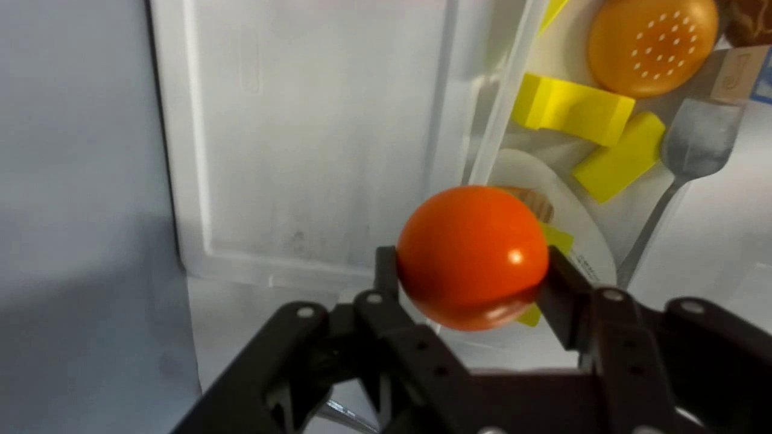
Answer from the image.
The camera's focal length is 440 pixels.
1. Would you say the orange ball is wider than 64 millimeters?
Nope
